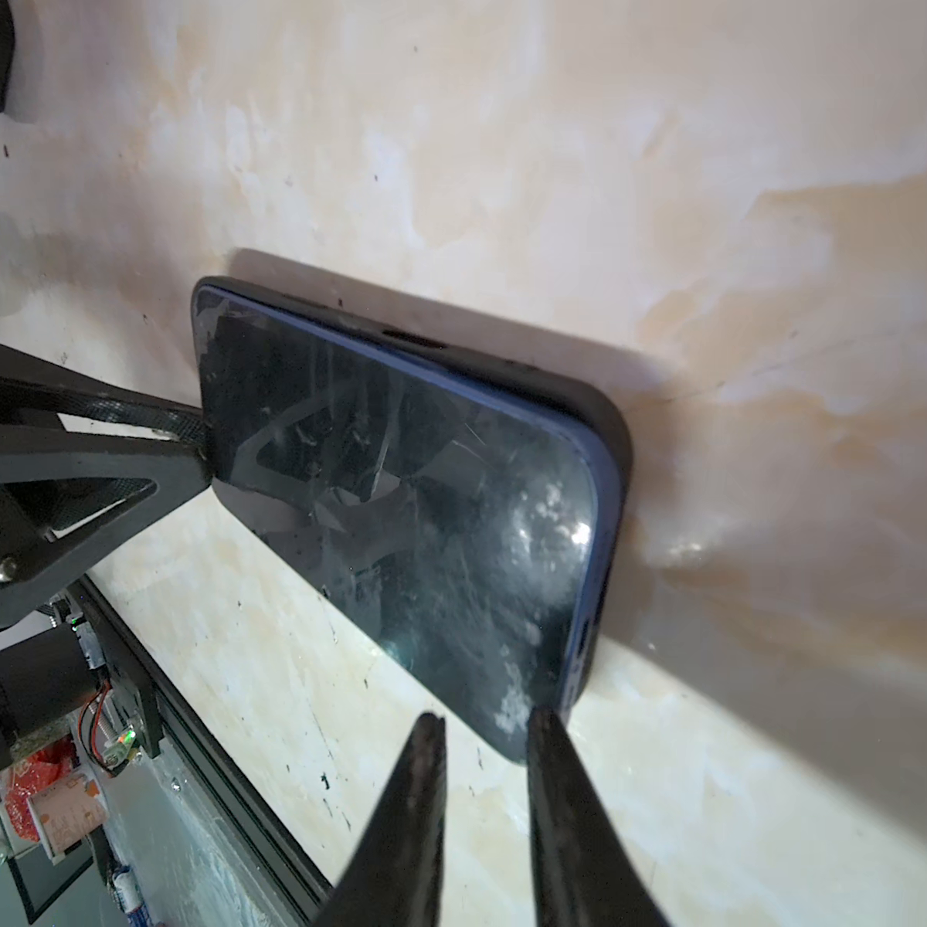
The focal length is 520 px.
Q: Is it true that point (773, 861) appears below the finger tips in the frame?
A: yes
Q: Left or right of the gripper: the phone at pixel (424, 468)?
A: left
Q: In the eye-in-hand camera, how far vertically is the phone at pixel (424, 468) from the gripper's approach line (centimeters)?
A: up: 3.5 cm
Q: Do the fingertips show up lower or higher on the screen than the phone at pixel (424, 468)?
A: lower
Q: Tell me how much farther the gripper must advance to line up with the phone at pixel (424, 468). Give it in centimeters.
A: around 3.1 cm
